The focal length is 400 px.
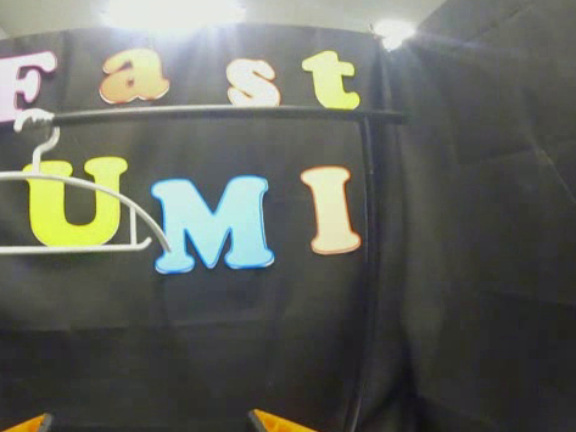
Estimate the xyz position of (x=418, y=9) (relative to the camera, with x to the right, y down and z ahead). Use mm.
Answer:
(1318, -1965, 2801)

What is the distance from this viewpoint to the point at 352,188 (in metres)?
1.212

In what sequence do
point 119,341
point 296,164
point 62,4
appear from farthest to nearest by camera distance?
point 62,4 → point 296,164 → point 119,341

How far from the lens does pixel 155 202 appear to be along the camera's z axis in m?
1.040

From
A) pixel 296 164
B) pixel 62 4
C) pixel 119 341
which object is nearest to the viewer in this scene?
pixel 119 341

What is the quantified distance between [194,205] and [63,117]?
0.688 m

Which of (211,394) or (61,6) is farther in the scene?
(61,6)

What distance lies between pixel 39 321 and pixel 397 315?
102.3cm

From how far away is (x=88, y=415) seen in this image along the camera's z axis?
2.784 feet

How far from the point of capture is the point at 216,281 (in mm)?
1041

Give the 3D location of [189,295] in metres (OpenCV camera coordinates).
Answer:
(-0.261, 0.244, 1.010)

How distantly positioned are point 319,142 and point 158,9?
7.652 ft

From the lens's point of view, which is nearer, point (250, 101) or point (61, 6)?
point (250, 101)

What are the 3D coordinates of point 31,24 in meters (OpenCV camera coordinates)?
(-1.939, -1.917, 2.370)

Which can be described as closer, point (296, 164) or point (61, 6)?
point (296, 164)

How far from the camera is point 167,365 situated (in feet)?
3.131

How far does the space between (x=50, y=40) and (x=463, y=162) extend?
1.403m

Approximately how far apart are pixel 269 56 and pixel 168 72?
0.376 m

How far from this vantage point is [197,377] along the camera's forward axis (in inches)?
38.48

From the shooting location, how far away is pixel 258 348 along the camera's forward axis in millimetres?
1047

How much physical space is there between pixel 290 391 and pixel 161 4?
9.971ft

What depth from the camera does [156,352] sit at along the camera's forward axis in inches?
37.42

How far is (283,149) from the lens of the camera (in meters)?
1.189
